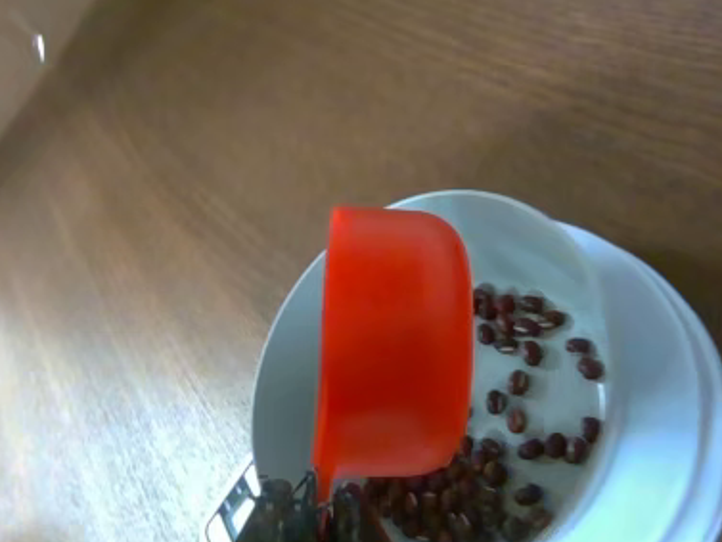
**I want to know how far the surface at (278, 194) is from the camera. No need to be exact.**
399 mm

**Please tell me the depth of the surface at (604, 376) as seen from the camera. No need to be exact.**
190 mm

**Compute the depth of the surface at (548, 504) in camera coordinates. No need to be exact.**
182 mm

**State how much farther from the camera the surface at (634, 188) is than the surface at (261, 527). No need to be exact.**
183 mm

